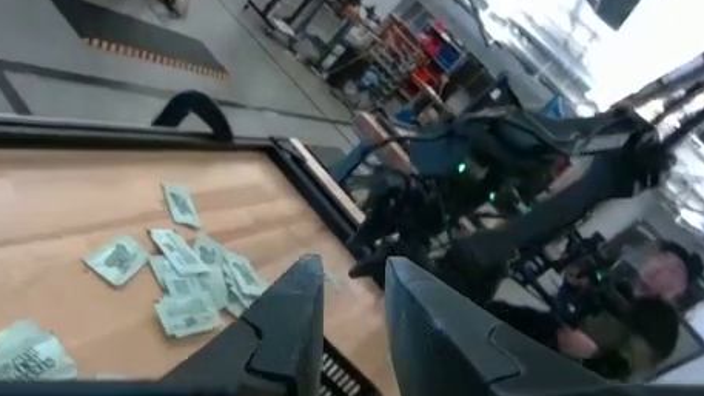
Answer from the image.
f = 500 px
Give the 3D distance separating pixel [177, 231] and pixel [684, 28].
4.05 m
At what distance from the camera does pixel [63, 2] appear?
2.73 m
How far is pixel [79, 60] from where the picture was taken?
2.40 m
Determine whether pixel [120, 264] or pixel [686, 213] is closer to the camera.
pixel [120, 264]
